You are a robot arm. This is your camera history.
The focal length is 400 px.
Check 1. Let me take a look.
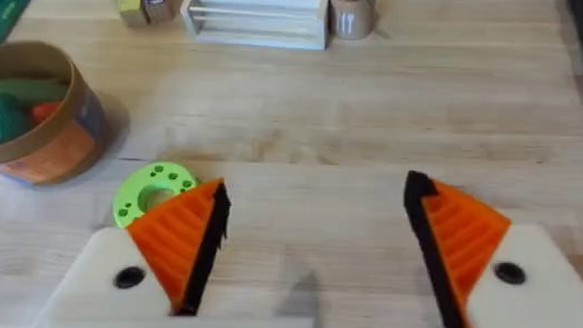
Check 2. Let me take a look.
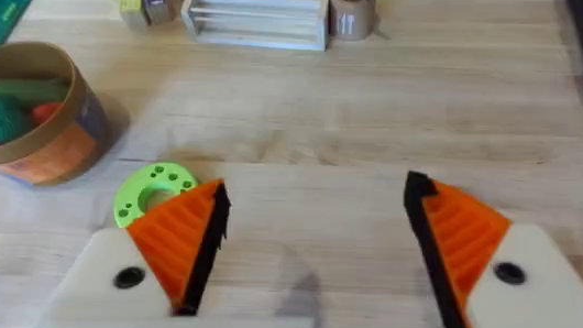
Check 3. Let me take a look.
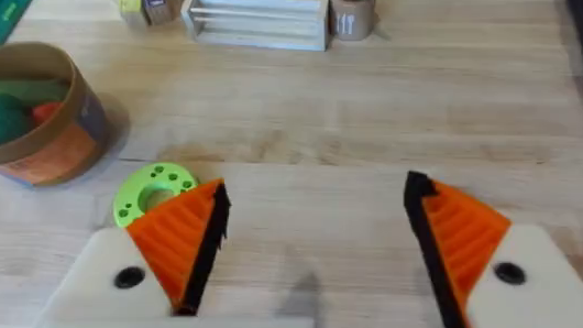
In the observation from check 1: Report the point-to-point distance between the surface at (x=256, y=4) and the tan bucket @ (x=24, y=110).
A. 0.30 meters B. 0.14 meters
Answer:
A. 0.30 meters
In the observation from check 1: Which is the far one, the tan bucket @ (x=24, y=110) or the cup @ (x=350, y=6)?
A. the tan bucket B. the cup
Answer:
B. the cup
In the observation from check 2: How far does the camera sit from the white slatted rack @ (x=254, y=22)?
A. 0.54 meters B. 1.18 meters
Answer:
A. 0.54 meters
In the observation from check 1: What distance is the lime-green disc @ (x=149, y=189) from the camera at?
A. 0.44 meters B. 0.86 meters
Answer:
A. 0.44 meters
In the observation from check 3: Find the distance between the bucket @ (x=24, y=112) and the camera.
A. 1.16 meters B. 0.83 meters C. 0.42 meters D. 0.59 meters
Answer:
C. 0.42 meters
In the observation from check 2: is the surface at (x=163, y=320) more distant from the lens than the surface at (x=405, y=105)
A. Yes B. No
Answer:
B. No
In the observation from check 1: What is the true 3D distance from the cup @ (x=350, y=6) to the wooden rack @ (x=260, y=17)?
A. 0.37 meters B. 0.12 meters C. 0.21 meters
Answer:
B. 0.12 meters
